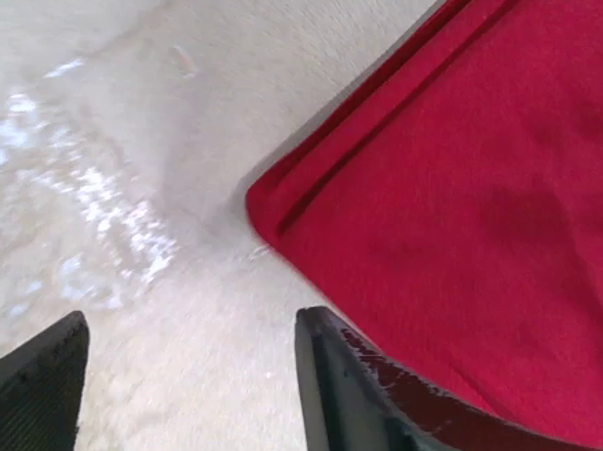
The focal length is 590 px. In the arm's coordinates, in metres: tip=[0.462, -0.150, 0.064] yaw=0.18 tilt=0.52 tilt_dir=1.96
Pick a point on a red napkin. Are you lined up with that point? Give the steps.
Red napkin: pixel (537, 206)
Where the gripper would land: (225, 248)
Offset right in the picture ~ 0.096 m
Offset up in the picture ~ 0.018 m
Picture right, in the arm's axes = (cos(yaw), sin(yaw)) = (cos(0.18), sin(0.18)) = (0.984, 0.179)
Picture up, in the arm's axes = (-sin(yaw), cos(yaw)) = (-0.179, 0.984)
Move = offset right * picture right + offset up * picture up = 0.096 * (0.984, 0.179) + 0.018 * (-0.179, 0.984) = (0.091, 0.035) m
Target = tip + move = (0.462, -0.150) + (0.091, 0.035) = (0.553, -0.115) m
Length of the move = sqrt(0.091**2 + 0.035**2) = 0.097 m
Lined up (within 0.02 m)? 0.097 >= 0.02, so no
